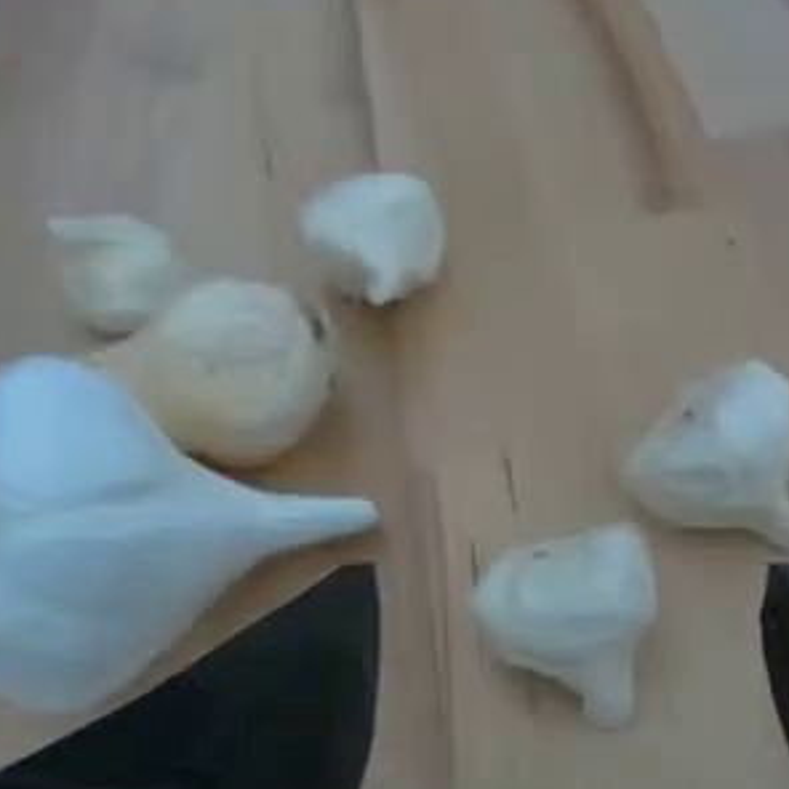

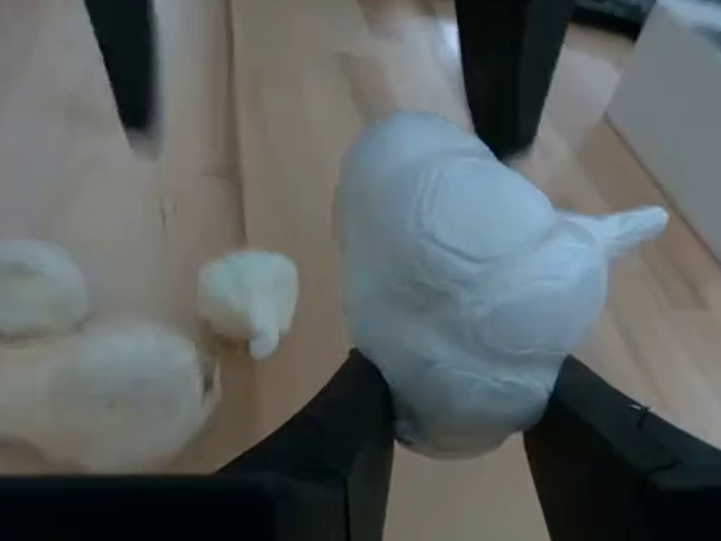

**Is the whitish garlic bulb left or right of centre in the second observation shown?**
Left.

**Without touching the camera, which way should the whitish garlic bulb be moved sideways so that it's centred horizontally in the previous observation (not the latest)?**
Left.

